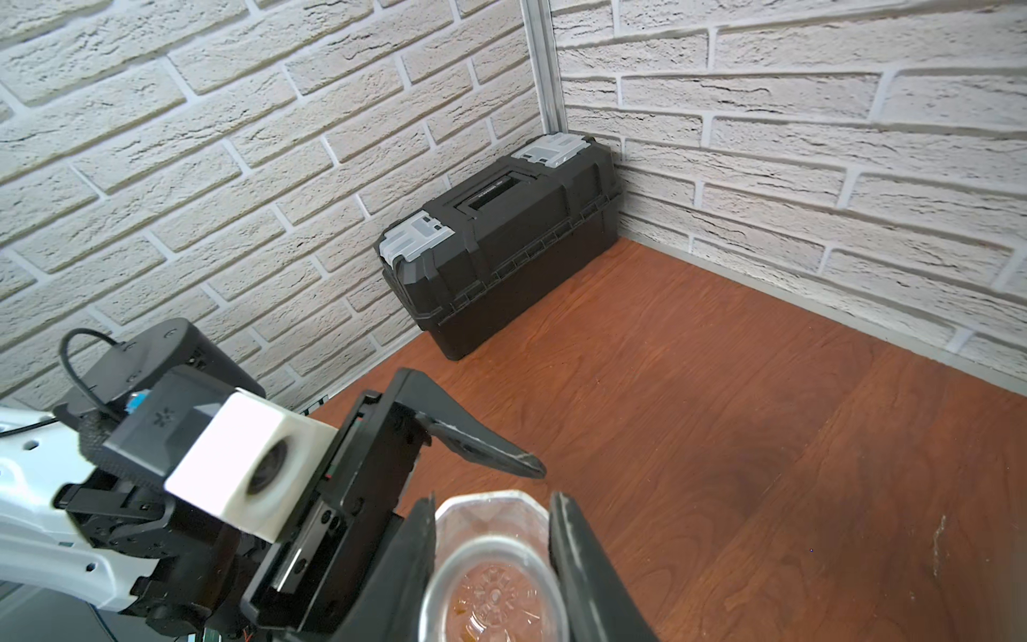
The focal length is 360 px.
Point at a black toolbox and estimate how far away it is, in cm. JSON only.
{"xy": [500, 239], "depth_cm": 54.1}
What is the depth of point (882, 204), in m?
0.376
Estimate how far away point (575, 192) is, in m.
0.581
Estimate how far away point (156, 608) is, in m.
0.315
